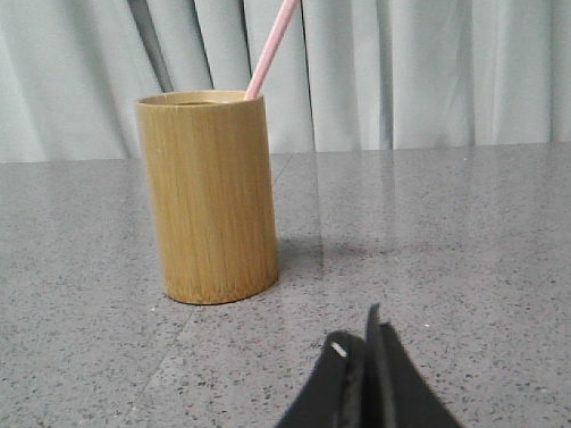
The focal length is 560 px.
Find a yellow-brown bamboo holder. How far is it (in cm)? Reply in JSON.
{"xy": [211, 196], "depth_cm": 34.6}
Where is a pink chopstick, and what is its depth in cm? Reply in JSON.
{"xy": [277, 30], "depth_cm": 34.4}
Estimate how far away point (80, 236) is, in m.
0.510
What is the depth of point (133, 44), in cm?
72.2
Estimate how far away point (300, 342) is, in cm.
32.1
